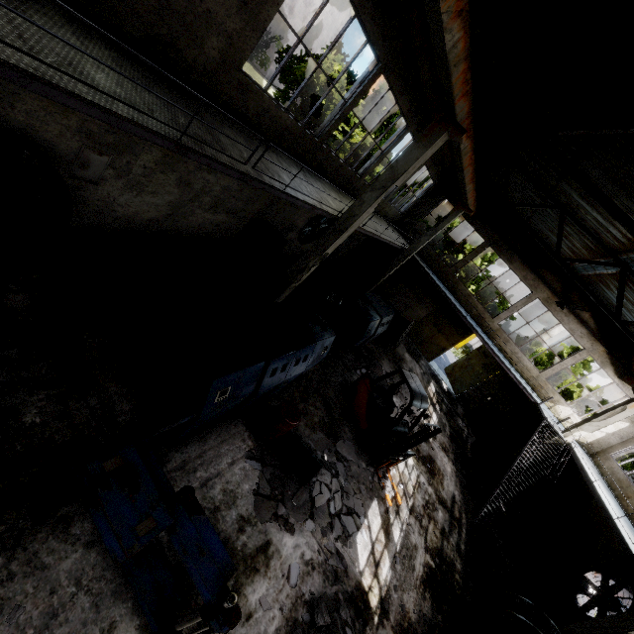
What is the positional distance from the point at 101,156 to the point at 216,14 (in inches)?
137

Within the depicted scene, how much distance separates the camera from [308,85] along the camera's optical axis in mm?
17750

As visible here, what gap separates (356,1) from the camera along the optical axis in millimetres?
7055

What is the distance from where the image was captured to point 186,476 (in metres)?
5.77

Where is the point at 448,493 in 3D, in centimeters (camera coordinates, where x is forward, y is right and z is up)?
(1234, 511, -689)

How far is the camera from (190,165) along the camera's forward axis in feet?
26.3

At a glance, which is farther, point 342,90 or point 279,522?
point 342,90

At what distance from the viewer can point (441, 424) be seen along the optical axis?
16.4 m

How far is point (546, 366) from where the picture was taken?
39.9 metres

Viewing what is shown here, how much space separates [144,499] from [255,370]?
3.06 metres

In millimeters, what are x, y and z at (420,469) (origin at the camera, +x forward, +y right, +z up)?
(12016, 3924, -5764)

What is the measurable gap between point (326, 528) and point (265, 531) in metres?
1.73

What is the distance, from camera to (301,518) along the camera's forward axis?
6941 millimetres

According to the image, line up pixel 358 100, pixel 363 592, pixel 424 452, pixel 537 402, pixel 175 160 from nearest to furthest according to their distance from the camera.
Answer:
pixel 363 592 < pixel 175 160 < pixel 358 100 < pixel 424 452 < pixel 537 402

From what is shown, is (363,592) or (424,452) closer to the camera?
(363,592)

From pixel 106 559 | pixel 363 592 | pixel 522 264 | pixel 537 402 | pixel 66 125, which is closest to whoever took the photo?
pixel 106 559

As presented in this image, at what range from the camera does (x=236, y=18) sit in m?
5.93

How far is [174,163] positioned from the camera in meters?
7.71

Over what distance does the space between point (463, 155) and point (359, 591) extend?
1217 centimetres

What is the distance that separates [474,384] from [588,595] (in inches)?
433

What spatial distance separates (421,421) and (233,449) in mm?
10683

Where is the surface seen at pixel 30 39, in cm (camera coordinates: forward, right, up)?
(337, -305, 296)

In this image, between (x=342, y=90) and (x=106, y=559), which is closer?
(x=106, y=559)
